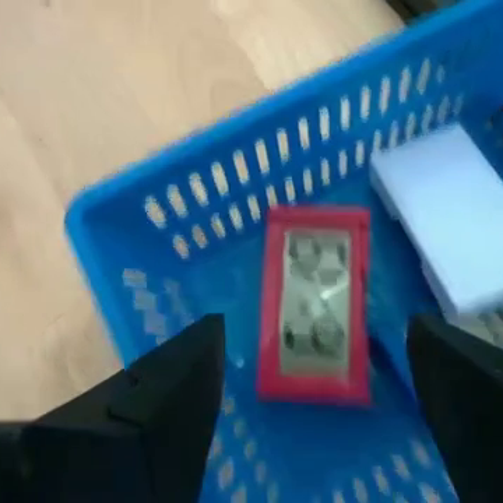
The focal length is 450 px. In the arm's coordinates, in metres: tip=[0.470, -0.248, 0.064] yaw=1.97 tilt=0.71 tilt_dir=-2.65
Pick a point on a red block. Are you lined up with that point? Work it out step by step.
Red block: at (313, 302)
Going straight down, the gripper lands at: (314, 344)
Gap right in the picture: about 0.000 m
Gap up in the picture: about 0.013 m
Picture right, in the arm's axes = (cos(yaw), sin(yaw)) = (cos(1.97), sin(1.97)) = (-0.389, 0.921)
Picture up, in the arm's axes = (-sin(yaw), cos(yaw)) = (-0.921, -0.389)
Move = gap right * picture right + gap up * picture up = 0.000 * (-0.389, 0.921) + 0.013 * (-0.921, -0.389) = (-0.012, -0.005) m
New position = tip + move = (0.470, -0.248) + (-0.012, -0.005) = (0.458, -0.253) m
Length of the move = sqrt((-0.012)^2 + (-0.005)^2) = 0.013 m
Lined up (within 0.02 m)? 0.013 < 0.02, so yes
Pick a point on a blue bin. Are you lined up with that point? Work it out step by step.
Blue bin: at (172, 224)
Going straight down, the gripper lands at: (314, 344)
Gap right in the picture: about -0.042 m
Gap up in the picture: about 0.034 m
Picture right, in the arm's axes = (cos(yaw), sin(yaw)) = (cos(1.97), sin(1.97)) = (-0.389, 0.921)
Picture up, in the arm's axes = (-sin(yaw), cos(yaw)) = (-0.921, -0.389)
Move = gap right * picture right + gap up * picture up = -0.042 * (-0.389, 0.921) + 0.034 * (-0.921, -0.389) = (-0.015, -0.052) m
New position = tip + move = (0.470, -0.248) + (-0.015, -0.052) = (0.455, -0.300) m
Length of the move = sqrt((-0.015)^2 + (-0.052)^2) = 0.054 m
Lined up (within 0.02 m)? 0.054 >= 0.02, so no
